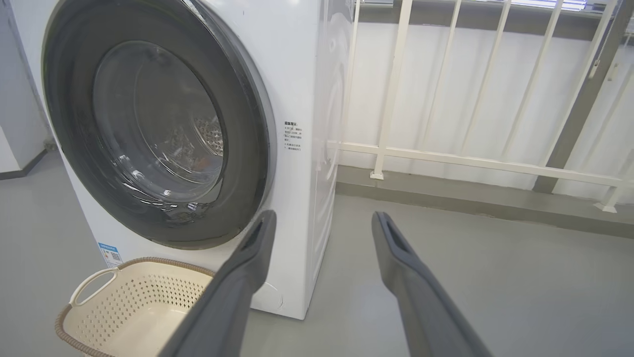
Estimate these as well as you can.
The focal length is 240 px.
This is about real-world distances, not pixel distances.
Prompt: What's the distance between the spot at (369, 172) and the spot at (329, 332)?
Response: 807 millimetres

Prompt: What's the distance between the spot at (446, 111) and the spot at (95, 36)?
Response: 1160 millimetres

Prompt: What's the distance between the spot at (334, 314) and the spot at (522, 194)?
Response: 1105 millimetres

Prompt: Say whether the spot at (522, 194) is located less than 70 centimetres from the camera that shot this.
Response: No

